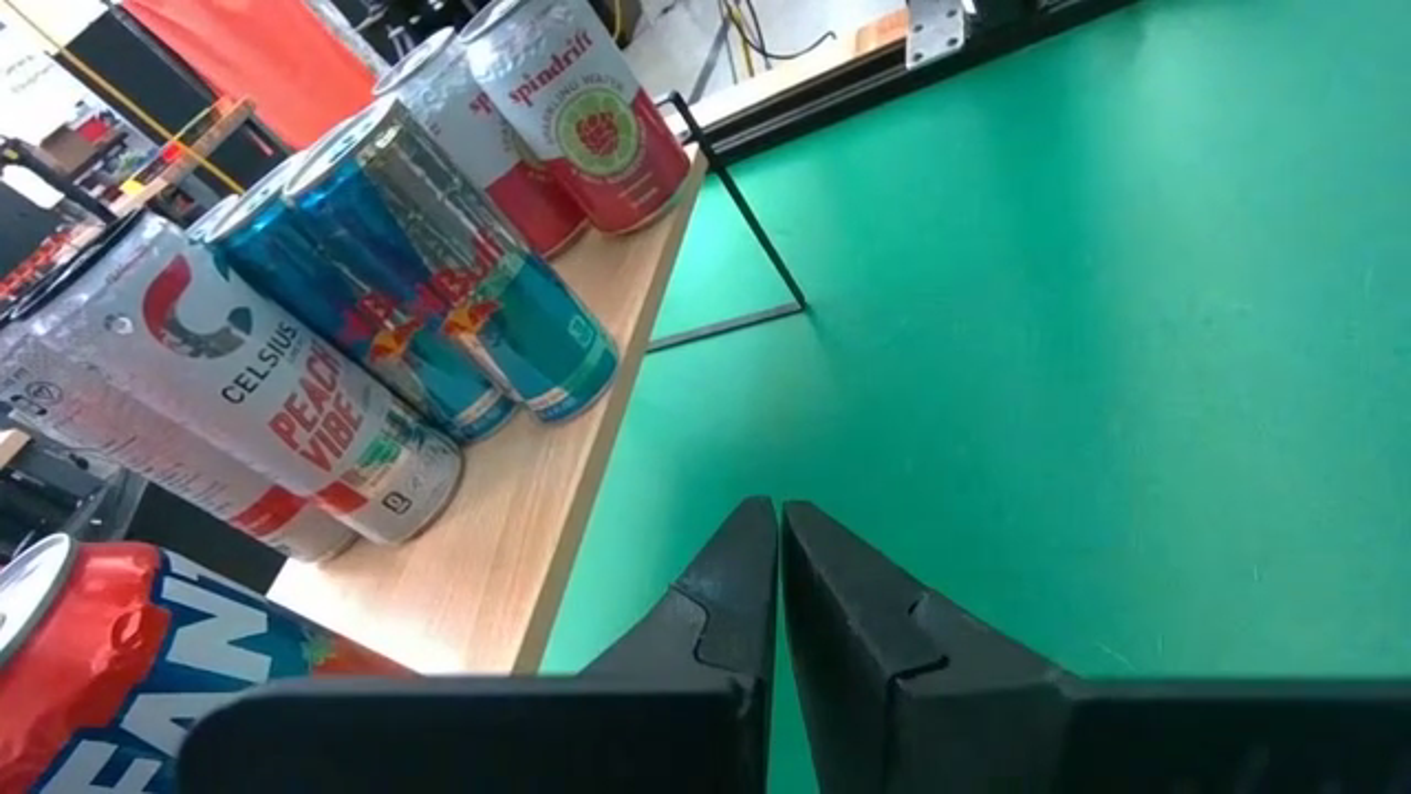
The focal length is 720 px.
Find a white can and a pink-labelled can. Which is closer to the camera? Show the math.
White can: pixel (155, 318), depth ~ 23.3 cm
Pink-labelled can: pixel (552, 69), depth ~ 33.5 cm
Comparison: 23.3 < 33.5
Closer to the camera: white can
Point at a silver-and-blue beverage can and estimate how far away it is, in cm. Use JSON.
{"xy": [419, 241], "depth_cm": 24.9}
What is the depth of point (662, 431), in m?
0.52
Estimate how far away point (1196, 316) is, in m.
0.36
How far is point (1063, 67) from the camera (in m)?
0.54
